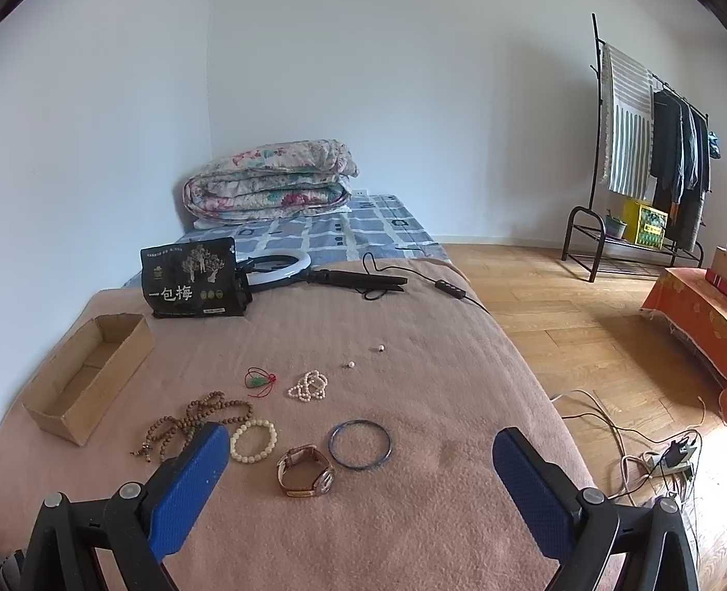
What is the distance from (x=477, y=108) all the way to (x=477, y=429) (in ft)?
5.90

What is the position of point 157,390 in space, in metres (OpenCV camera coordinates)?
(-0.308, 0.133, 0.389)

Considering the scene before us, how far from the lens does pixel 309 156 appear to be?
45.73 inches

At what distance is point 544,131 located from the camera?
61.84 inches

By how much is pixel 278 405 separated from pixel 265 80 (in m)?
1.70

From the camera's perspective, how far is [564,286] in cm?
141.6

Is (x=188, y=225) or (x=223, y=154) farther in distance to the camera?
(x=223, y=154)

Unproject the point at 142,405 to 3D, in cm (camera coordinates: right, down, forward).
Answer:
(-31.9, 14.9, 35.9)

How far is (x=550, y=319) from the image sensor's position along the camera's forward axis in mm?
1147

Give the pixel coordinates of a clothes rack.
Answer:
(656, 144)

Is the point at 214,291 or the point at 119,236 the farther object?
the point at 119,236

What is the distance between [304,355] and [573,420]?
2.461ft

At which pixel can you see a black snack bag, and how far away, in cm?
(191, 286), 55.9 cm

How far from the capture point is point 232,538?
0.21 meters

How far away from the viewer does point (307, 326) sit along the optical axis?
53.6cm

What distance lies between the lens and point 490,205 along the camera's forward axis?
1809 millimetres

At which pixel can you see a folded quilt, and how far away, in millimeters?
(274,180), 1213 millimeters

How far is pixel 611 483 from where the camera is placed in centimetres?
49.1

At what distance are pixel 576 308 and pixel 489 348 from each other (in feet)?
3.53

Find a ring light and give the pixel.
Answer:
[279, 265]

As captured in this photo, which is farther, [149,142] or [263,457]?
[149,142]
